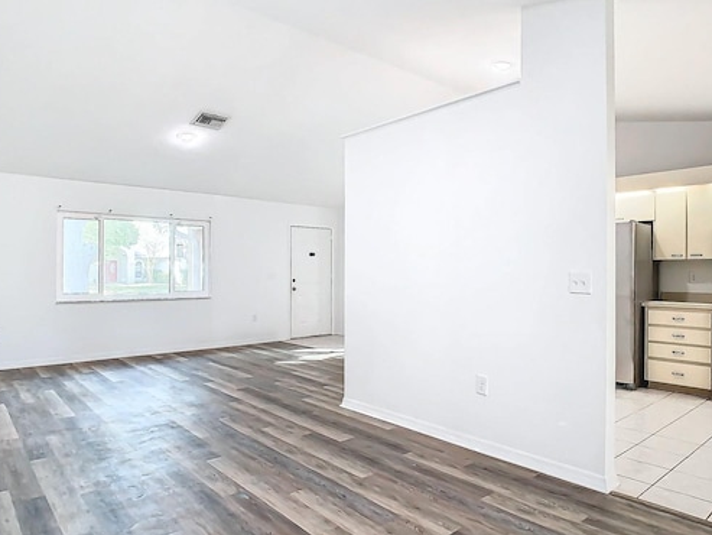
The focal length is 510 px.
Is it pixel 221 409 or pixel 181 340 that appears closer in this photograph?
pixel 221 409

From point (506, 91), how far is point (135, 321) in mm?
5817

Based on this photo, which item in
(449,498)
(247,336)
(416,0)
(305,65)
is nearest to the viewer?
(449,498)

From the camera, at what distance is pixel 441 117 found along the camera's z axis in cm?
358

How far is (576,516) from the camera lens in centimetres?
234

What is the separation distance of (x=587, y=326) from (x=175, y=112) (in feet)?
14.8

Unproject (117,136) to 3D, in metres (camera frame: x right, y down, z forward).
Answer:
(-2.60, -1.42, 5.73)

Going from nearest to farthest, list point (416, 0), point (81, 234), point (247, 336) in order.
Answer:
point (416, 0)
point (81, 234)
point (247, 336)

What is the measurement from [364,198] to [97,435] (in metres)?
2.68

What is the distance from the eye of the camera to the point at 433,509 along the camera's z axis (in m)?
2.45

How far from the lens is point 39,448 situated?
11.1ft

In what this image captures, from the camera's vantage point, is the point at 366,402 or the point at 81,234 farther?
the point at 81,234

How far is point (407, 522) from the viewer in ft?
7.64

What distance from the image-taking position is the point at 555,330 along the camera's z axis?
290cm

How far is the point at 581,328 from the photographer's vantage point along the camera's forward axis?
2787 millimetres

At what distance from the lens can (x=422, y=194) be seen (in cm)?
373

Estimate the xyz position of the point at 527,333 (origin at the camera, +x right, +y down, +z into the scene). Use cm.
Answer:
(104, 40, 303)

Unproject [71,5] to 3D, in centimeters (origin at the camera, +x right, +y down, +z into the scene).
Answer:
(-198, -182, 370)

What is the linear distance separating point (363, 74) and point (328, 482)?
3.89m

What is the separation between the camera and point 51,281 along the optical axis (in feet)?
20.9

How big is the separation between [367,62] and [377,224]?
1.77m

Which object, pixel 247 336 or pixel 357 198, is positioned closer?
pixel 357 198

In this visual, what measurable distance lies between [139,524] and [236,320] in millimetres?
5764
